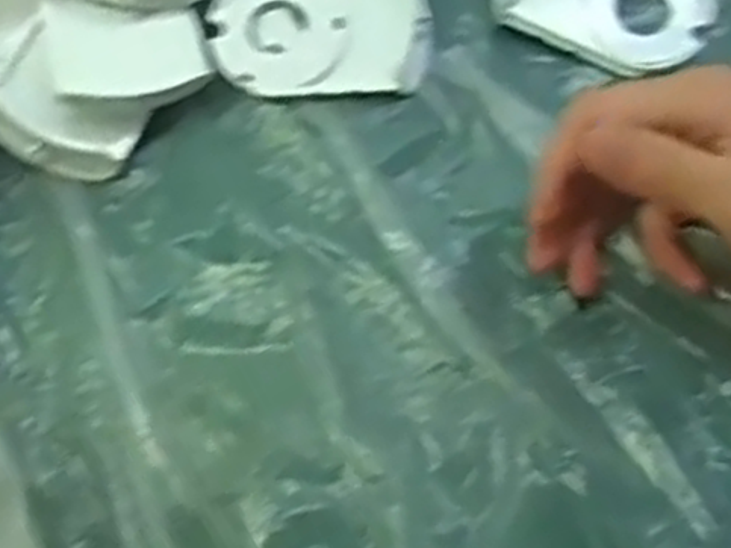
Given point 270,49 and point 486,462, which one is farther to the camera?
point 270,49

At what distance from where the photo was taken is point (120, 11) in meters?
0.445

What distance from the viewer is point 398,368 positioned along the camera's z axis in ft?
1.334

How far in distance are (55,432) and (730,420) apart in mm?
239

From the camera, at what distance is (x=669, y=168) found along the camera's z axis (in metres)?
0.343

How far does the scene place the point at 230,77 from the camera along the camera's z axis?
44.2 cm

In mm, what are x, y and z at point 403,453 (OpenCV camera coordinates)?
(13, 61, 385)

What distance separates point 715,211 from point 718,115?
0.033 m

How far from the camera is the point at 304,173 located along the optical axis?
436 millimetres

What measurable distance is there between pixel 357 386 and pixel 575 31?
0.163m

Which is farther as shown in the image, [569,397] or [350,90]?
[350,90]

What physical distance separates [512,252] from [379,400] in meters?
0.074

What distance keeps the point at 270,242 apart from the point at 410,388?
0.246 feet

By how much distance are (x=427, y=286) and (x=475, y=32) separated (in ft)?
0.367

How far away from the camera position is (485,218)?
41.7cm

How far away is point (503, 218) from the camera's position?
414 millimetres

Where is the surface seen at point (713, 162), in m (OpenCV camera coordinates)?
(0.106, -0.034, 0.340)

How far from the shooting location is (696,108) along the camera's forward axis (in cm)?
35.8

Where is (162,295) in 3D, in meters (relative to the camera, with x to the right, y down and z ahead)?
(-0.075, 0.008, 0.419)

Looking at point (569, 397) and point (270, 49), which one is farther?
point (270, 49)

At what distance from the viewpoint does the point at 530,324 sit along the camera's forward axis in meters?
0.402
